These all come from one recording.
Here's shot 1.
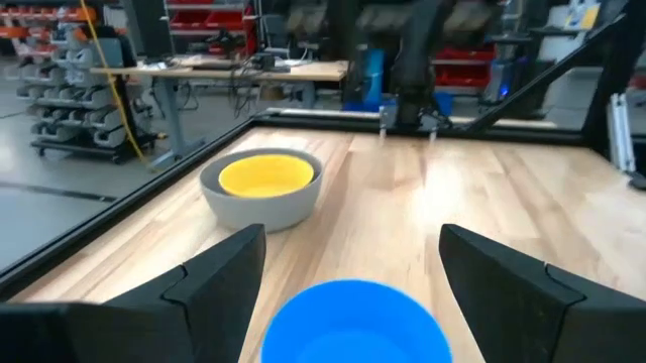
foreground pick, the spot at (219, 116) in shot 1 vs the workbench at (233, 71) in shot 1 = workbench at (233, 71) in shot 1
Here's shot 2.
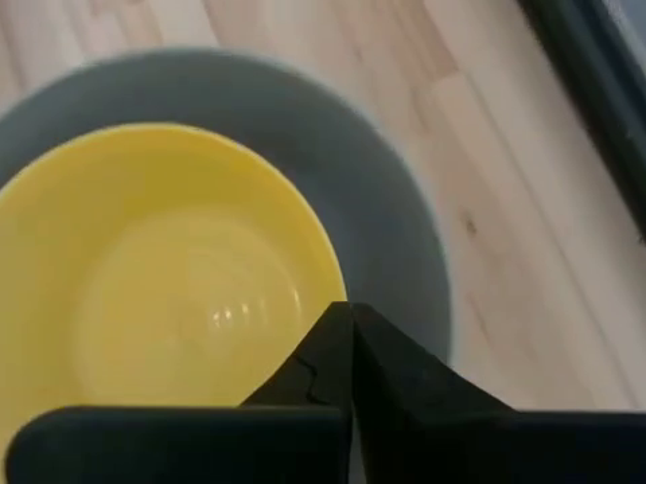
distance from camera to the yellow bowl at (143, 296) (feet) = 0.5
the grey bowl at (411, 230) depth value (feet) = 0.5
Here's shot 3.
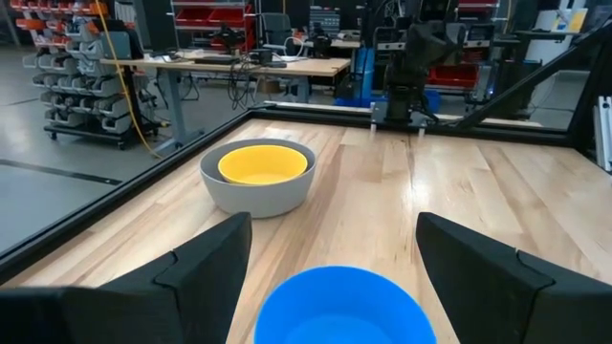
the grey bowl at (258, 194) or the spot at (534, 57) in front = grey bowl at (258, 194)
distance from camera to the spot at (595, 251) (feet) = 1.1
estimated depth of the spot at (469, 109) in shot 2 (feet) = 0.6
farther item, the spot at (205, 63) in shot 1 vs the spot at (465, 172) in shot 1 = spot at (205, 63) in shot 1
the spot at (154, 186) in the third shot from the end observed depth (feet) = 1.6
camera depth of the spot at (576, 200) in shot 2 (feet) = 0.6
